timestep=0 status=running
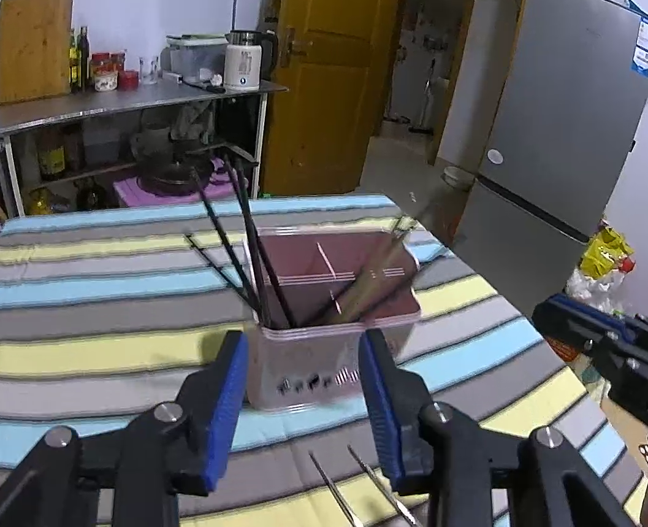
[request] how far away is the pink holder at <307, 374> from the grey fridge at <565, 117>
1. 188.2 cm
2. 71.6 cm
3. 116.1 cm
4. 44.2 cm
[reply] 3
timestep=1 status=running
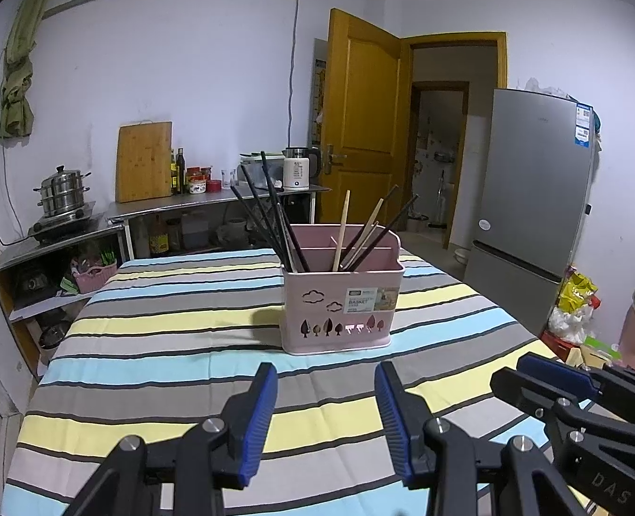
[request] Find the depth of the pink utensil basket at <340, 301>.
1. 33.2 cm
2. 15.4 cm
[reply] 1
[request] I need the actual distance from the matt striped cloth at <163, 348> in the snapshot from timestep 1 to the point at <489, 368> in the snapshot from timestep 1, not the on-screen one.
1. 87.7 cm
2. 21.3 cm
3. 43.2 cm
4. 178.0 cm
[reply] 3
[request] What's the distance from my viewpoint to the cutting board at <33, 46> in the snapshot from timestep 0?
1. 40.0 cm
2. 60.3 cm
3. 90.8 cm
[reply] 3
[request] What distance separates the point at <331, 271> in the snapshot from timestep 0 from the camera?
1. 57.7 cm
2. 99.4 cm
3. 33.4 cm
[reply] 3
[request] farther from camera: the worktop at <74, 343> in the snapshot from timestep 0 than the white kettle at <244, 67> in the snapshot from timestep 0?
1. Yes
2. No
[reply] 2
